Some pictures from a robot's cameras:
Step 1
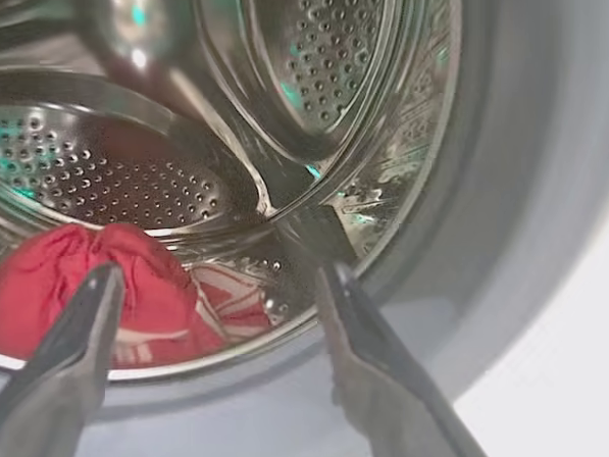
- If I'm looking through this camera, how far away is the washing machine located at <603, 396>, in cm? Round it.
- 21 cm
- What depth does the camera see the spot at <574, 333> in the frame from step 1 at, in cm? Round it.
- 19 cm
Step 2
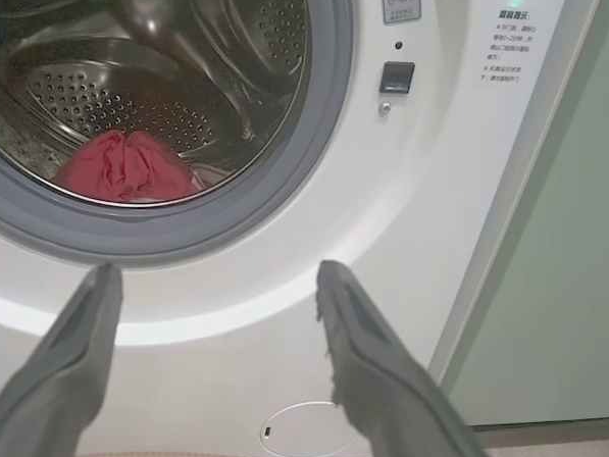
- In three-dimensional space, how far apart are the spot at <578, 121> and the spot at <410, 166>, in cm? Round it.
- 13 cm
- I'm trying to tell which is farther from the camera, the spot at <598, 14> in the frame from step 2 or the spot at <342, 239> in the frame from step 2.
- The spot at <342, 239> in the frame from step 2
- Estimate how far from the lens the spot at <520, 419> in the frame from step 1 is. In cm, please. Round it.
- 22 cm
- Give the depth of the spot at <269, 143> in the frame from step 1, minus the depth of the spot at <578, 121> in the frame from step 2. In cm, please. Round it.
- 11 cm
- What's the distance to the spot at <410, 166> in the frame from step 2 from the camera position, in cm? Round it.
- 40 cm
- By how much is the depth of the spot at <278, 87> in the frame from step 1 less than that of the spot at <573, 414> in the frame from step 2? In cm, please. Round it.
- 17 cm
